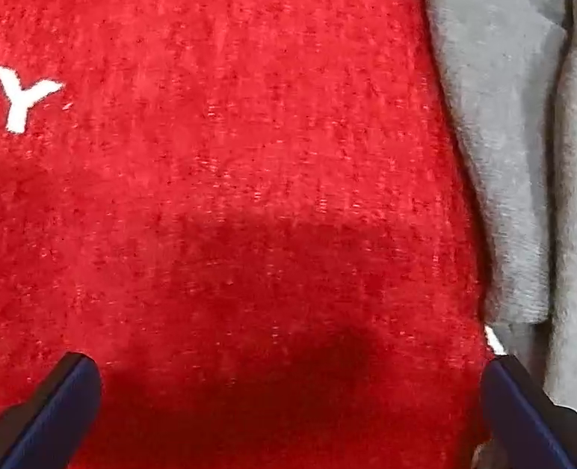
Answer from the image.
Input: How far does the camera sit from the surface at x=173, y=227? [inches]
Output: 5.9 inches
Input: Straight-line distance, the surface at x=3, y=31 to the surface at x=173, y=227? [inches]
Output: 4.0 inches
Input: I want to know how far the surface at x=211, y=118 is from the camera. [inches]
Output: 6.2 inches
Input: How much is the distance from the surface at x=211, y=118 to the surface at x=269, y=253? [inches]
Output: 2.0 inches
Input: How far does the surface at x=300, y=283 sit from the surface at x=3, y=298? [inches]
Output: 3.9 inches
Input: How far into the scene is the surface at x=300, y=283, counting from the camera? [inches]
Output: 5.9 inches
